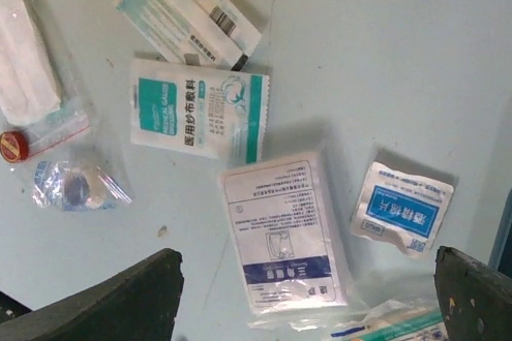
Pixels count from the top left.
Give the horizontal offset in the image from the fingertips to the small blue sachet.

right by 5.6 centimetres

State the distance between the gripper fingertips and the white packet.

around 12.4 centimetres

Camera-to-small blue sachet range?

around 26.5 centimetres

